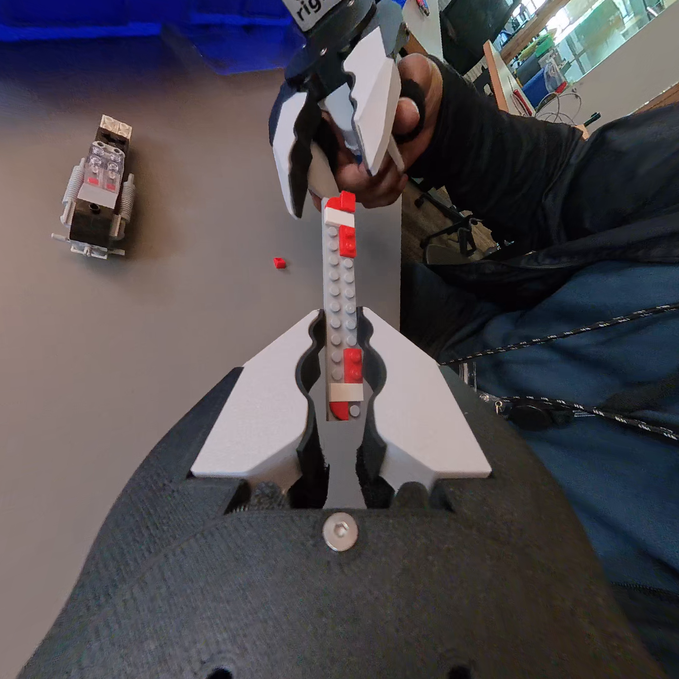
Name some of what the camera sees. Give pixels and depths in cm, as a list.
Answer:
- grey table [165,330]: 18.5 cm
- long grey studded plate [340,286]: 14.0 cm

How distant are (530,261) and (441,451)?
36.2 centimetres

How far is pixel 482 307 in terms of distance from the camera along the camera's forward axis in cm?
45.6

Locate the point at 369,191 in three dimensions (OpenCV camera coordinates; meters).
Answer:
(0.025, -0.125, 0.241)

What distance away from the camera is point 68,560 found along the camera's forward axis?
0.131 metres

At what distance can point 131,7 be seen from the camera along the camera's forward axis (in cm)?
20.0

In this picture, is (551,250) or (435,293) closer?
(551,250)

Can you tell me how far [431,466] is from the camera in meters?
0.065

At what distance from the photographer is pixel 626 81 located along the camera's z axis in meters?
3.592

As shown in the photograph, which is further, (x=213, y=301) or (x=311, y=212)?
(x=311, y=212)

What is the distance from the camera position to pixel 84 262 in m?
0.170

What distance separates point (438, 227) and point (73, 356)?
240.0cm

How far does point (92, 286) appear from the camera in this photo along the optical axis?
169 mm

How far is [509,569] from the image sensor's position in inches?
1.80

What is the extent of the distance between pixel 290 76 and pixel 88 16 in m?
0.131

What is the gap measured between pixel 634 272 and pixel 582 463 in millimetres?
175

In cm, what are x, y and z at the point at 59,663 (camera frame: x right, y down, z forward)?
(-3.9, 4.6, 4.0)

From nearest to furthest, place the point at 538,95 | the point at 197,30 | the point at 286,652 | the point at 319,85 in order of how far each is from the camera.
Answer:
the point at 286,652 < the point at 319,85 < the point at 197,30 < the point at 538,95
